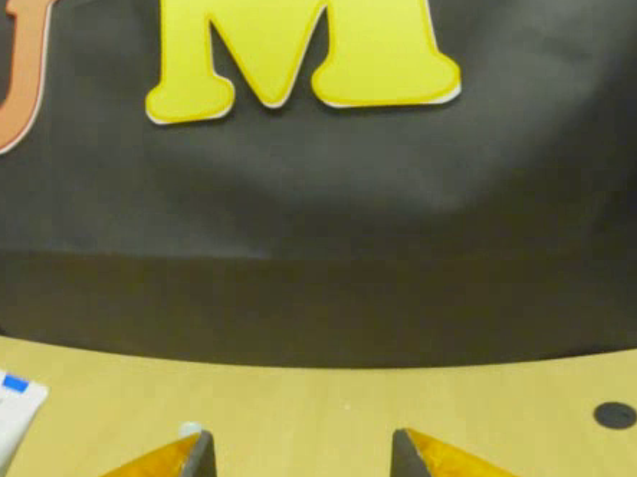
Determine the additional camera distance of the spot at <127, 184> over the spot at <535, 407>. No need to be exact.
10 centimeters.
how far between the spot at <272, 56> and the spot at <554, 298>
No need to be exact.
44 centimeters.
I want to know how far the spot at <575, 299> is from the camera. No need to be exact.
48 centimeters.
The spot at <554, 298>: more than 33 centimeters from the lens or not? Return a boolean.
True
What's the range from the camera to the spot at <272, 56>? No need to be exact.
46 centimeters.
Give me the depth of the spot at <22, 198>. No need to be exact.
54 centimeters.
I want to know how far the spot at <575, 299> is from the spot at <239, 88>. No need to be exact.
47 centimeters.
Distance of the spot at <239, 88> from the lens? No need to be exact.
48 centimeters.
